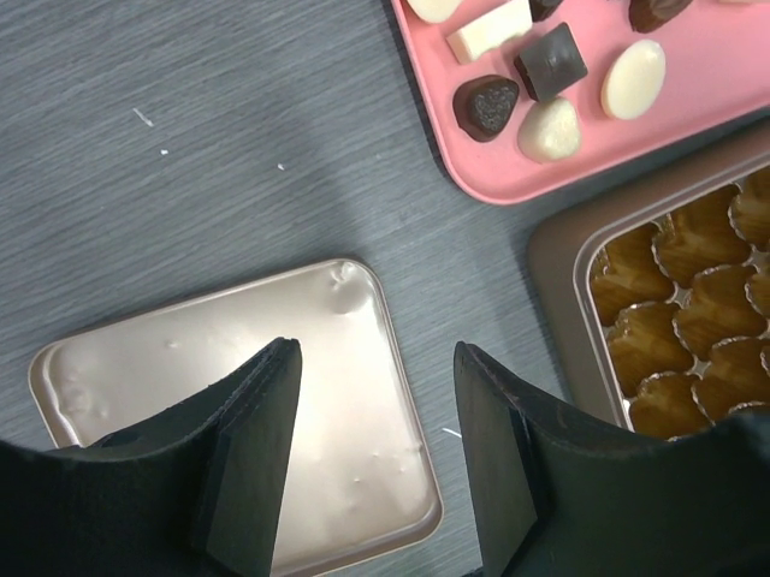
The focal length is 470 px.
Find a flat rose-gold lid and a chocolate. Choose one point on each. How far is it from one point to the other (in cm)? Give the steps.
Flat rose-gold lid: pixel (339, 415), depth ≈ 27.2 cm
Chocolate: pixel (551, 60), depth ≈ 22.2 cm
Gap across the image ≈ 20.9 cm
Depth gap = 27.2 - 22.2 = 5.0 cm
Distance = sqrt(gap across the image^2 + depth gap^2) = sqrt(20.9^2 + 5.0^2) = 21.5 cm
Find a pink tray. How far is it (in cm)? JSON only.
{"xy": [710, 90], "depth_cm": 25.2}
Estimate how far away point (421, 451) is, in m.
0.285
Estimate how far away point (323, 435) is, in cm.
27.4
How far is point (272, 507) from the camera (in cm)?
11.4
